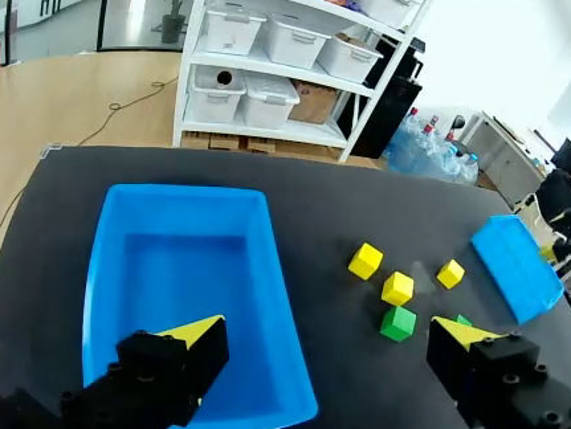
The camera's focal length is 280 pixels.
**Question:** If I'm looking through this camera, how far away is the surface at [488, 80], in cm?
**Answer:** Roughly 192.0 cm.

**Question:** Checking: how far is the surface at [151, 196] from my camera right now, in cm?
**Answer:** Roughly 26.3 cm.

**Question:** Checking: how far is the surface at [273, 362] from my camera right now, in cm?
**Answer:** Roughly 22.9 cm.

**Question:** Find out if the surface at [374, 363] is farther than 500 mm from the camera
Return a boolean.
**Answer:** False

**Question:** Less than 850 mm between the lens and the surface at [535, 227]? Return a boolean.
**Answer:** False

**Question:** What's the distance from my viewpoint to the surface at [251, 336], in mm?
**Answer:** Roughly 258 mm.

